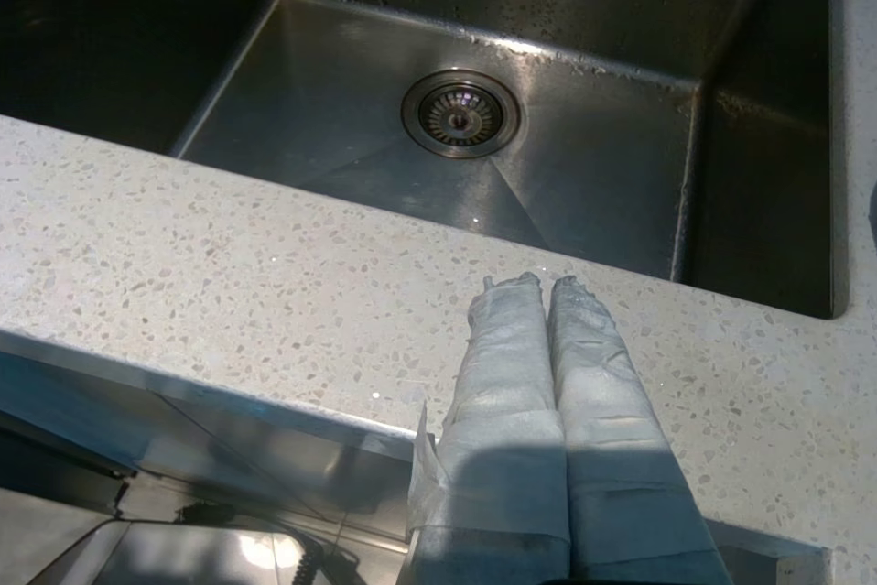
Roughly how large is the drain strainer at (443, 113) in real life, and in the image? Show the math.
Actual size ≈ 12.1 cm
Edges: (402, 113), (517, 113)
Size in the image = 517 - 402 = 115 px
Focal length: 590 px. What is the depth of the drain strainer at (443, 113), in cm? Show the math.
Depth = focal length * actual size / size in the image = 590 * 12.1 / 115 = 62.1 cm
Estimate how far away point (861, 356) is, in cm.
26.0
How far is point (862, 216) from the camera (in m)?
0.30
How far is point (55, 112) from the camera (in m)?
0.43
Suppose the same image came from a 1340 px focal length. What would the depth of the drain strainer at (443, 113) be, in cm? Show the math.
Depth = focal length * actual size / size in the image = 1340 * 12.1 / 115 = 141.0 cm
